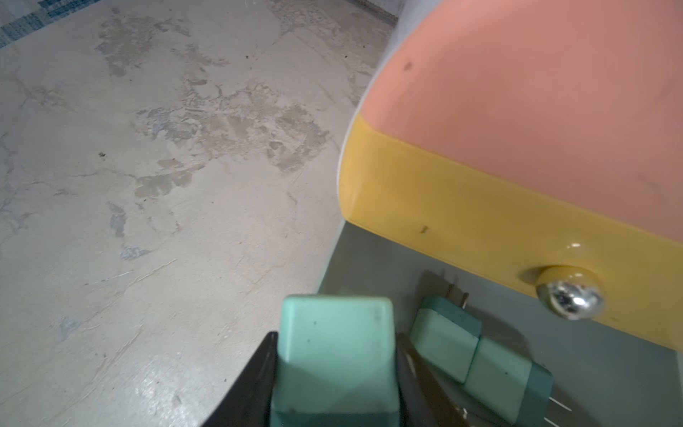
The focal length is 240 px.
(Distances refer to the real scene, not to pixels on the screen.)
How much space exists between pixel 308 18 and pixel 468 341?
46.5 cm

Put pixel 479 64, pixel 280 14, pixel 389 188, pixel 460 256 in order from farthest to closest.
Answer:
1. pixel 280 14
2. pixel 460 256
3. pixel 389 188
4. pixel 479 64

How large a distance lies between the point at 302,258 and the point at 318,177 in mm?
92

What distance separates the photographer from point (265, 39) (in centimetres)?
36.4

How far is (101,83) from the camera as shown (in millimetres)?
309

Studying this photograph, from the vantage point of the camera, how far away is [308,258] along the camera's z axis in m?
0.247

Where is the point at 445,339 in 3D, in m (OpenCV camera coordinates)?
(0.077, 0.088, 0.182)

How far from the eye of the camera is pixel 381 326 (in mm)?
91

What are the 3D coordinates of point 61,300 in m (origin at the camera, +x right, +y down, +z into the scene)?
(-0.255, 0.074, 0.214)

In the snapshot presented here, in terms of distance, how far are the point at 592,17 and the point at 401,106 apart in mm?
41

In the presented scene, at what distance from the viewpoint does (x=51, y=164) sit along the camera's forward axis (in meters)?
0.262

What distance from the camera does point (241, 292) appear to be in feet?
0.753

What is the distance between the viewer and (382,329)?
9.0 centimetres

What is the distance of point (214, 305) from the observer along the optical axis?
22.3 centimetres

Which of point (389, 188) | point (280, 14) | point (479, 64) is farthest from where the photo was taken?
point (280, 14)

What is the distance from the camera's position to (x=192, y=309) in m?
0.220

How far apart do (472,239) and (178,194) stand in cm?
28.3

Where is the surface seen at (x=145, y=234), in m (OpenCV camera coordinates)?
(-0.201, 0.020, 0.242)

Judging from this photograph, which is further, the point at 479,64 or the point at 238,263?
the point at 238,263

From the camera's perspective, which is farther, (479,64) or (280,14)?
(280,14)

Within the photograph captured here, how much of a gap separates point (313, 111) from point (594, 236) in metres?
0.297

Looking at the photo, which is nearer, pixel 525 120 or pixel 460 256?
pixel 525 120

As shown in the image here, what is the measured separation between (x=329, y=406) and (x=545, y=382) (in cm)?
17.6
